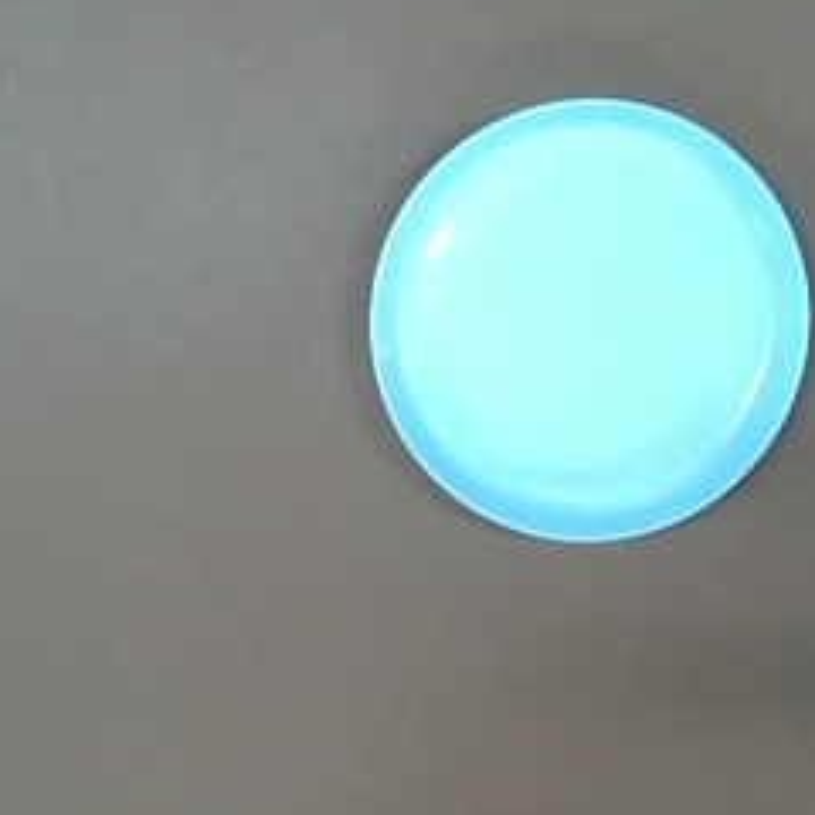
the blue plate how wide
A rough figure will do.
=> 187 mm
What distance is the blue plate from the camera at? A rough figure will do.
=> 567 mm
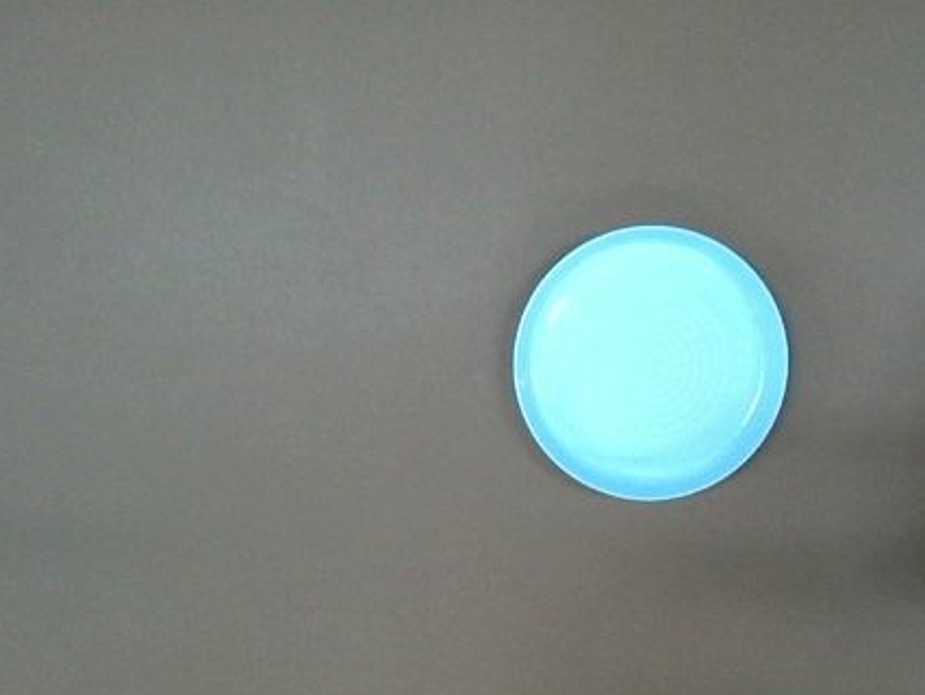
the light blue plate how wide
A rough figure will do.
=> 185 mm
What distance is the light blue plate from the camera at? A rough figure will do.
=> 580 mm
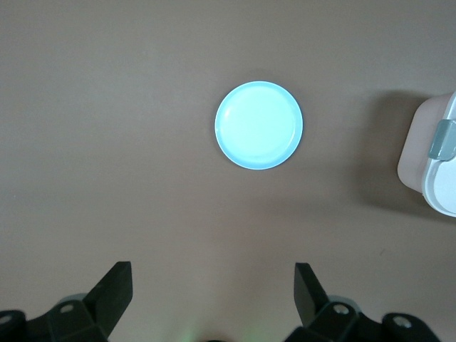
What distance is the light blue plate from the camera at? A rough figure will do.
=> 595 mm
